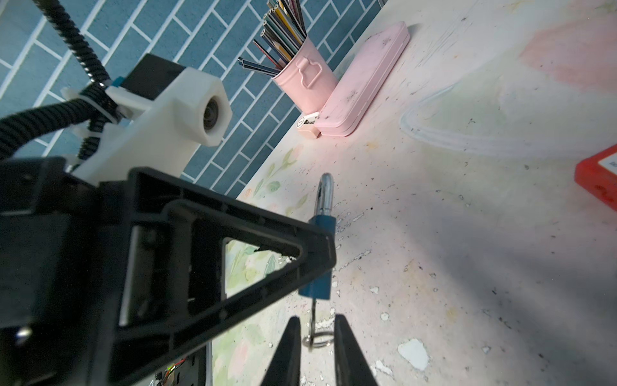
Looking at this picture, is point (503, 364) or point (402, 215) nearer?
point (503, 364)

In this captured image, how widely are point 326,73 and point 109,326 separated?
0.430 meters

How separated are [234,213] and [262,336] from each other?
24.4 cm

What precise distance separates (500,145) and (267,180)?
396mm

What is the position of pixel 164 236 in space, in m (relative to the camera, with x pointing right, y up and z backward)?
(-0.055, -0.012, -0.079)

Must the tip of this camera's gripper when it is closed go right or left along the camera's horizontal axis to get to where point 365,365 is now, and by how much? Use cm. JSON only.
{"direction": "right", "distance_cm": 1.7}

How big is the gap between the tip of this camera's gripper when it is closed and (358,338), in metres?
0.128

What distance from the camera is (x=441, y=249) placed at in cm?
18.6

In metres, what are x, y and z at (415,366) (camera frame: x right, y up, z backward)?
(0.075, -0.114, -0.161)

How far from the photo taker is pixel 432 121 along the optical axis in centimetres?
25.7

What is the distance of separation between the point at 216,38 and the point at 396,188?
1.600 feet

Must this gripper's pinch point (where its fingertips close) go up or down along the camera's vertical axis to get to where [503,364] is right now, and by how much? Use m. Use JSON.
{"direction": "down", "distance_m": 0.043}

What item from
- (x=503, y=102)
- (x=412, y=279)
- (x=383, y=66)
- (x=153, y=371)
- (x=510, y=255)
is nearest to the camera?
(x=153, y=371)

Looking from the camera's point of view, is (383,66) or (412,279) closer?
(412,279)

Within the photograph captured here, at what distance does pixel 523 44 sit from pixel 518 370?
282 millimetres

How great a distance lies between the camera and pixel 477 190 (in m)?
0.189

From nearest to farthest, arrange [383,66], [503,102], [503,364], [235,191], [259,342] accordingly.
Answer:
[503,364]
[503,102]
[259,342]
[383,66]
[235,191]

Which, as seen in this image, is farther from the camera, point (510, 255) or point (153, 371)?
point (510, 255)

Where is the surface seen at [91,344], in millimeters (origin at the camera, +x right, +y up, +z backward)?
(-62, -37, -61)

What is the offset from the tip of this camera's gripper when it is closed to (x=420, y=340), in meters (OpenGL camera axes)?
(0.083, -0.048, -0.072)

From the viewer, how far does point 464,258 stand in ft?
0.565

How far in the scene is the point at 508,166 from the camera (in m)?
0.182

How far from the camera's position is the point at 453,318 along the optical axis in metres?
0.159

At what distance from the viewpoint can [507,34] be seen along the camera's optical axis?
0.244 m

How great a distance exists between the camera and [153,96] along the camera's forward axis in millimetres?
114

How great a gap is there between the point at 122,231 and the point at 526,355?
211 mm

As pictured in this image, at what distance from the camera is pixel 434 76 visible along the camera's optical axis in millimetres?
290
